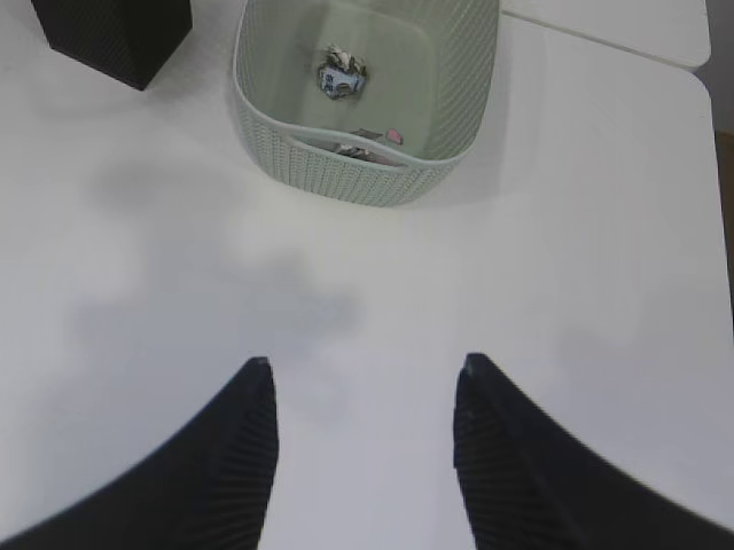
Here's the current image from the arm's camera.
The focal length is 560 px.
Could you tell me how far to the left or right the basket at pixel <427, 50> is from the fingers? Tell me briefly.
0.060 meters to the right, more or less.
how far is the basket at pixel <427, 50> in front of gripper along the direction its pointing
Tell me briefly.
About 0.388 meters along the axis.
